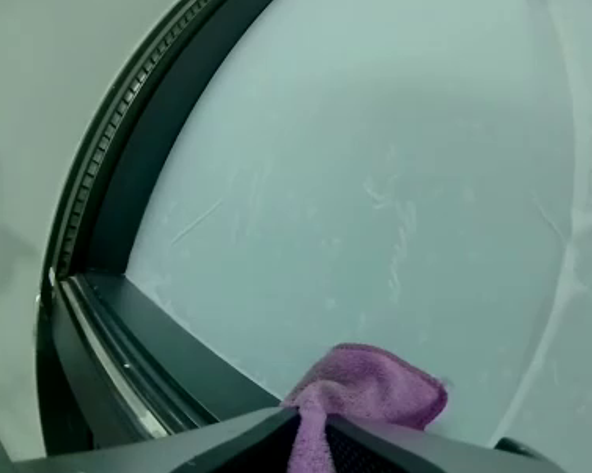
(1) In this picture, how far from the camera is the spot at (429, 362)? Tell me briefly.
Solution: Close to 10.8 cm.
(2) the depth at the spot at (446, 164)? Tell me briefly.
Solution: Estimated at 13.7 cm.
(3) If I'm looking through this camera, how far away is the spot at (286, 234)? Answer in a sentence.
Solution: The spot at (286, 234) sits about 17.5 cm away.
(4) Estimate, in the real 3D scene, the distance from the spot at (148, 239) to the spot at (286, 234). Tell me briefly.
Solution: Just about 18.8 cm.
(5) ok so the spot at (187, 98) and the spot at (379, 294), which one is further away from the camera in this shot
Answer in a sentence.
Solution: The spot at (187, 98) is further.
(6) Pick the farther one: the spot at (446, 432) or the spot at (148, 239). Tell me briefly.
Solution: the spot at (148, 239)
